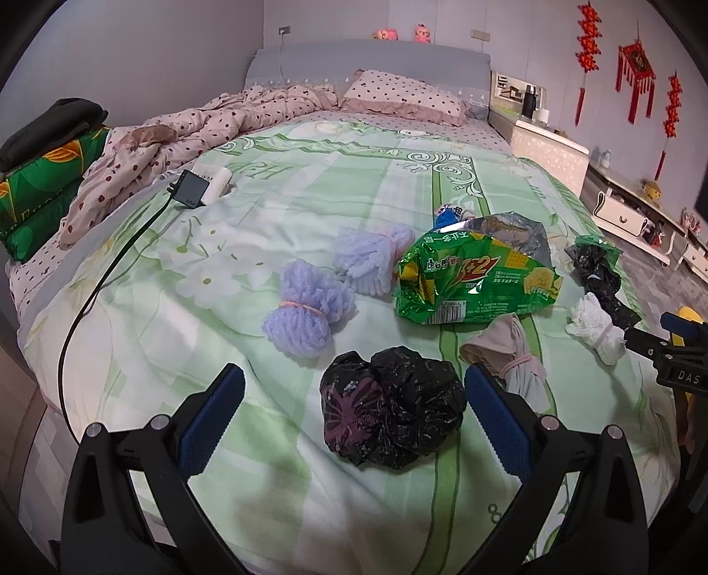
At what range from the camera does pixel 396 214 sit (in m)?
0.382

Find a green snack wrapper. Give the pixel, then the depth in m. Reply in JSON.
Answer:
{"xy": [473, 283], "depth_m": 0.207}

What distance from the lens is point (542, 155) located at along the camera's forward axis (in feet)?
3.152

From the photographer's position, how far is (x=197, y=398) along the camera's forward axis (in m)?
0.077

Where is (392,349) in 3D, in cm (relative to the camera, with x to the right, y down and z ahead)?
(2.1, 3.5, 14.8)

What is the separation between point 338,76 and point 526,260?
6.844 ft

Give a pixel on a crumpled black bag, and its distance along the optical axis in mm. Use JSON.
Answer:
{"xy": [392, 406], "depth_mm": 126}

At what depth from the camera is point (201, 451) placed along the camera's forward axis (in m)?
0.064

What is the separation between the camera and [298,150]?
0.605 m

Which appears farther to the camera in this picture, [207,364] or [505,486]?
[207,364]

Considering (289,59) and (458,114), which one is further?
(289,59)

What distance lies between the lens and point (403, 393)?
12.6cm

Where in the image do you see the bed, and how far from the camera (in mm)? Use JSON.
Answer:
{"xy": [309, 186], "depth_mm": 449}

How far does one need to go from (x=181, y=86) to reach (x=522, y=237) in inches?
83.29

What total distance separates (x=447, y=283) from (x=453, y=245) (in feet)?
0.092

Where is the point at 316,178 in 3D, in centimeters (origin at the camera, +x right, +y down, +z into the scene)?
(-7.3, -20.4, 47.6)

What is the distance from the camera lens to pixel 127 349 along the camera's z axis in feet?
0.564

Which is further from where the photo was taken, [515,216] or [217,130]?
[217,130]

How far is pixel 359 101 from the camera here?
1.364 m

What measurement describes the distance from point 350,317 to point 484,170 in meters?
0.524
